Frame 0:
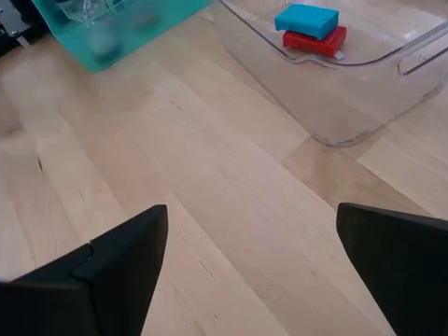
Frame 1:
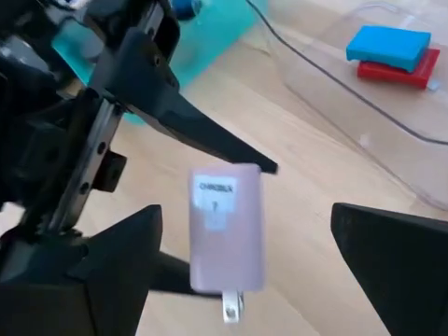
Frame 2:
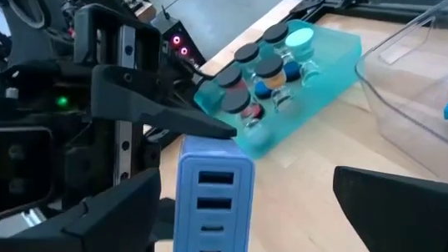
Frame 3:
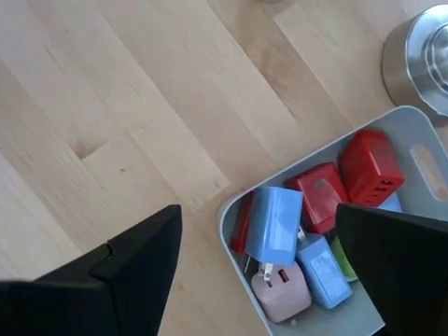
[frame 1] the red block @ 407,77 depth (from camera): 27.5 cm
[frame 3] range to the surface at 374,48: 33.1 cm
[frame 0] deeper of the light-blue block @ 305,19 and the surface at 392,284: the light-blue block @ 305,19
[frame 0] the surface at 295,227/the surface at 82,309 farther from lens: the surface at 295,227
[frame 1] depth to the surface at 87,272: 6.1 cm
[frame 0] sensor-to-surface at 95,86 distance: 40.8 cm
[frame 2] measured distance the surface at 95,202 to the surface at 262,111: 36.4 cm
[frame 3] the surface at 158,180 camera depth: 28.4 cm
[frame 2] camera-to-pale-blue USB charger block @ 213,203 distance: 9.7 cm
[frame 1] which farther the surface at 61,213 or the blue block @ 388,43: the blue block @ 388,43
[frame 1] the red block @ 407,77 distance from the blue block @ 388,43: 3.5 cm
